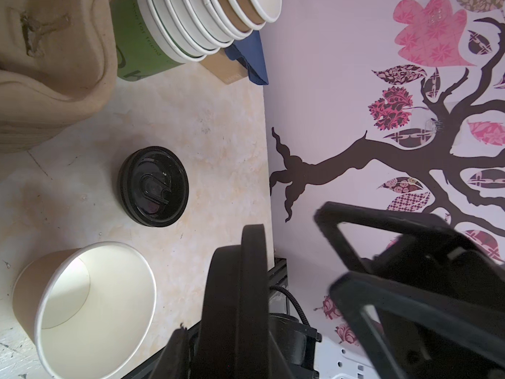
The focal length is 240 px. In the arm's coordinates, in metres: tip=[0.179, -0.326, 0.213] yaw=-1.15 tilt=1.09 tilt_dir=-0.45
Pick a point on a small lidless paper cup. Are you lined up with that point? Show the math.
Small lidless paper cup: at (84, 293)
Spot straight below the gripper: (21, 288)
Error right in the image ≈ 0.052 m
Error up in the image ≈ -0.013 m
Image right, in the arm's axes = (cos(yaw), sin(yaw)) = (cos(-1.15), sin(-1.15)) = (0.408, -0.913)
Image up, in the arm's axes = (-sin(yaw), cos(yaw)) = (0.913, 0.408)
Move = error right × image right + error up × image up = 0.052 × (0.408, -0.913) + (-0.013) × (0.913, 0.408) = (0.009, -0.053) m
New position = tip + move = (0.179, -0.326) + (0.009, -0.053) = (0.188, -0.379) m
Distance to move = √(0.009² + (-0.053)²) = 0.054 m
Lined up (within 0.02 m)? 0.054 ≥ 0.02, so no
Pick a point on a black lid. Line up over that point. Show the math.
Black lid: at (154, 187)
Spot straight below the gripper: (21, 288)
Error right in the image ≈ 0.121 m
Error up in the image ≈ 0.100 m
Image right, in the arm's axes = (cos(yaw), sin(yaw)) = (cos(-1.15), sin(-1.15)) = (0.408, -0.913)
Image up, in the arm's axes = (-sin(yaw), cos(yaw)) = (0.913, 0.408)
Move = error right × image right + error up × image up = 0.121 × (0.408, -0.913) + 0.100 × (0.913, 0.408) = (0.141, -0.070) m
New position = tip + move = (0.179, -0.326) + (0.141, -0.070) = (0.320, -0.396) m
Distance to move = √(0.141² + (-0.070)²) = 0.157 m
Lined up already (within 0.02 m)? 0.157 ≥ 0.02, so no
